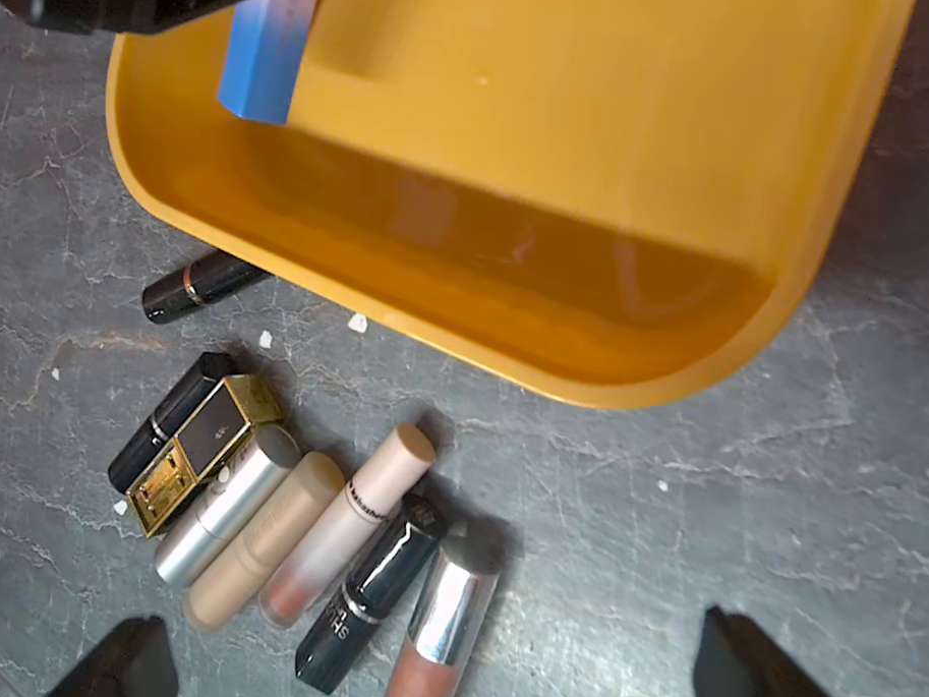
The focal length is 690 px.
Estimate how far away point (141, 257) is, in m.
0.342
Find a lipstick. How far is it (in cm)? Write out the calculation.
Position in the image: (388, 570)
Opposite edges: (305, 682), (434, 506)
Apparent span = √((434 − 305)² + (682 − 506)²) = 218 px
Real span ≈ 7.8 cm
Depth = focal length × real span ÷ apparent span = 690 × 7.8 ÷ 218 = 24.7 cm
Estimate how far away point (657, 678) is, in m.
0.217
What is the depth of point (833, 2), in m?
0.202
